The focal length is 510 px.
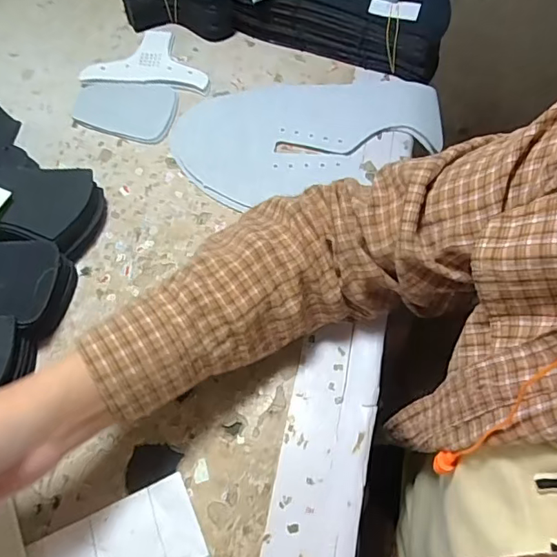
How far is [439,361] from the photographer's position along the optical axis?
0.528m

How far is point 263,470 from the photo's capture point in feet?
1.166

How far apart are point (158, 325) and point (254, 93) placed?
0.962ft

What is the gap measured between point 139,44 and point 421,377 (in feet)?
1.525

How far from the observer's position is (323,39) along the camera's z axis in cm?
50.0

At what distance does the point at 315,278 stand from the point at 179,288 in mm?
89

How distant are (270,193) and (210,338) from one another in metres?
0.179

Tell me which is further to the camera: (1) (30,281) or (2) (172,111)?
(2) (172,111)

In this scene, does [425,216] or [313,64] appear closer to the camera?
[425,216]

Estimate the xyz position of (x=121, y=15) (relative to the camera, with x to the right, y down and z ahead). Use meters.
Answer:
(-0.171, -0.287, 0.539)

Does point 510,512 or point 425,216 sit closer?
point 510,512

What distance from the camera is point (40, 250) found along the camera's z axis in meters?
0.391

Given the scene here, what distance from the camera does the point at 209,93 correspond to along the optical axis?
49.9cm

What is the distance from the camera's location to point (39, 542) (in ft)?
1.112

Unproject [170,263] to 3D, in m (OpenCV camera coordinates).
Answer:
(-0.090, -0.013, 0.426)

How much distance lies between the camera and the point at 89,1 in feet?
1.860

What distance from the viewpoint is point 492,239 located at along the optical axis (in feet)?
0.780

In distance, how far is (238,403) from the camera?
0.375 metres

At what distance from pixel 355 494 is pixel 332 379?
78 millimetres

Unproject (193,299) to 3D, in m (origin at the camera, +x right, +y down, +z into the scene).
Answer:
(-0.051, 0.013, 0.309)

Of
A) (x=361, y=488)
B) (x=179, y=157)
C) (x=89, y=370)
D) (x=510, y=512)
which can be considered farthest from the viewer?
(x=179, y=157)

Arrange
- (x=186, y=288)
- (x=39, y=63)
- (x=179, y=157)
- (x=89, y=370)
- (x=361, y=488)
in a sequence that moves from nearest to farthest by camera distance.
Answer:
(x=89, y=370)
(x=186, y=288)
(x=361, y=488)
(x=179, y=157)
(x=39, y=63)

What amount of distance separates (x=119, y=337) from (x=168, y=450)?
0.113m
